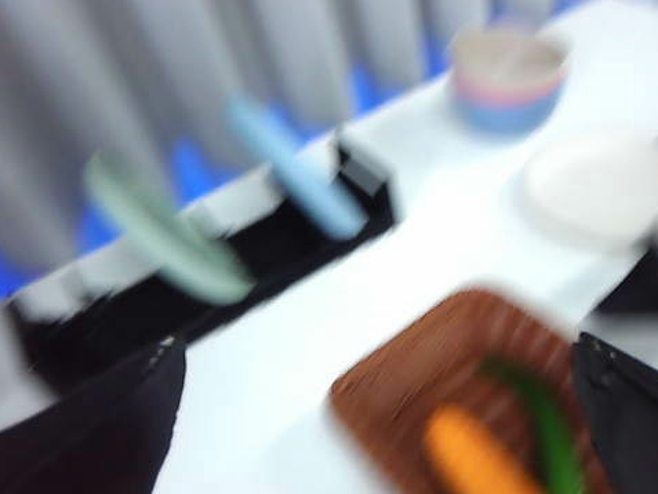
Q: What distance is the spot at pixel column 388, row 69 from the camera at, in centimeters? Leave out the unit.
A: 90.1
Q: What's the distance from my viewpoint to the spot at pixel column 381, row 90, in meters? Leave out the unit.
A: 0.923
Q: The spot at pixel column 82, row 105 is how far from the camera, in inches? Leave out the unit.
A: 28.0
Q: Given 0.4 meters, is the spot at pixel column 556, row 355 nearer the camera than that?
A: No
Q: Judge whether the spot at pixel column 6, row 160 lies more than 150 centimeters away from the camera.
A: No
